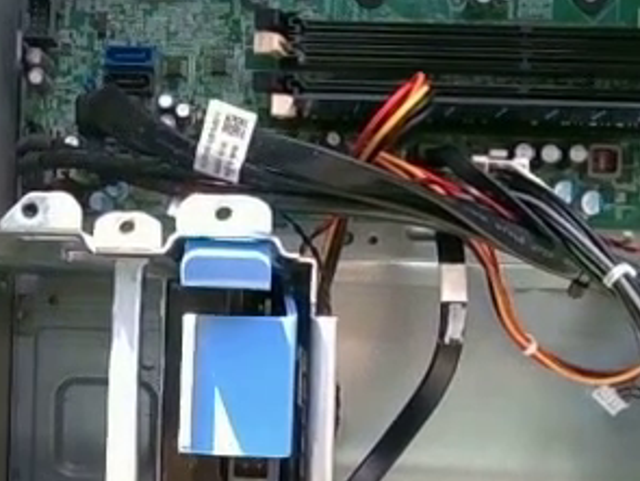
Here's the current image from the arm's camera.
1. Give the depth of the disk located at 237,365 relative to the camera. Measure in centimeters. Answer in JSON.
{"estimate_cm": 15.8}
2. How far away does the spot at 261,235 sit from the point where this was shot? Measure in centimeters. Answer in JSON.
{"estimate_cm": 15.8}
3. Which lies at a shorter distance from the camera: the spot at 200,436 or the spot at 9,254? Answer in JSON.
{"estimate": "spot at 200,436"}
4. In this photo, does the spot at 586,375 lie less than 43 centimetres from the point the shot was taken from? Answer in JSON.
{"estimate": true}
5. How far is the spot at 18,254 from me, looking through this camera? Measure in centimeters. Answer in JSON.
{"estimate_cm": 18.3}
